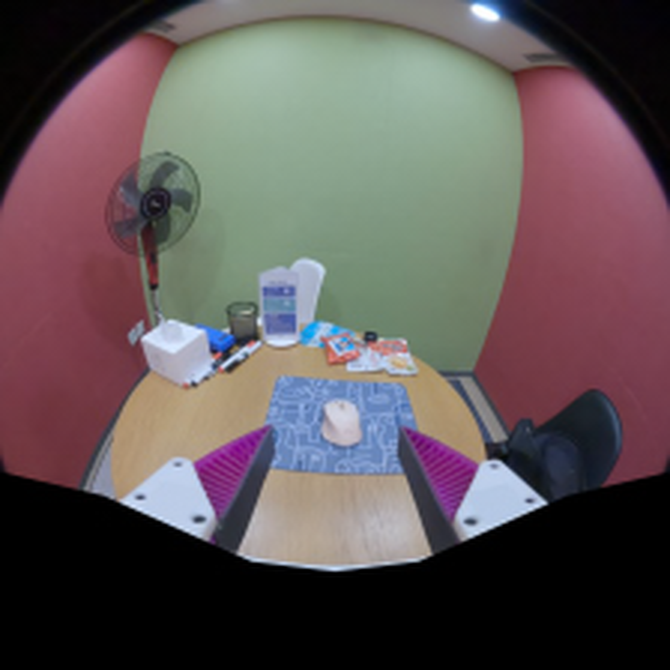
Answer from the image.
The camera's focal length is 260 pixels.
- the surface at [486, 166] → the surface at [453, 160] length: 23.9cm
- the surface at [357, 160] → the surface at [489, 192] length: 82.0cm
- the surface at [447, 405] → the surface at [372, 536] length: 36.2cm
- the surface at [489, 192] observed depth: 120.5cm
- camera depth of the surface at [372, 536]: 29.1cm
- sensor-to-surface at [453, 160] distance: 111.8cm
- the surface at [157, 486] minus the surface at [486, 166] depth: -104.7cm
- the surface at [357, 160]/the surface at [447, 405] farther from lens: The surface at [357, 160]
